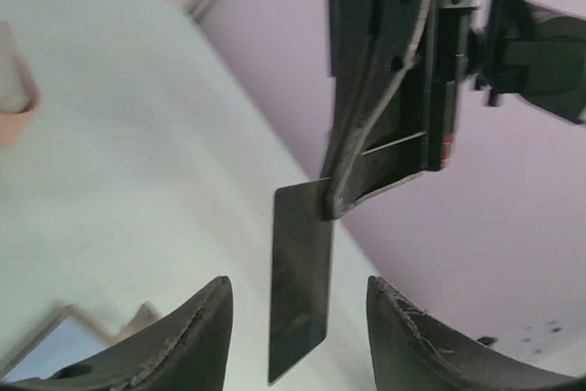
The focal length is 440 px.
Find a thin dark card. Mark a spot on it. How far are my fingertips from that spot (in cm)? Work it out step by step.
Where the fingertips would meet: pixel (299, 287), depth ~ 14.9 cm
Thin dark card: pixel (302, 240), depth ~ 19.3 cm
Ahead = object depth - fingertip depth = 19.3 - 14.9 = 4.4 cm
Right of the fingertips ~ 0.1 cm
Down from the fingertips ~ -1.5 cm
Straight-line distance = sqrt(ahead**2 + right**2 + down**2) = sqrt(4.4**2 + 0.1**2 + (-1.5)**2) = 4.6 cm
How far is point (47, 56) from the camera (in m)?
0.433
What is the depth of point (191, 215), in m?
0.457
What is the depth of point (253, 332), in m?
0.426
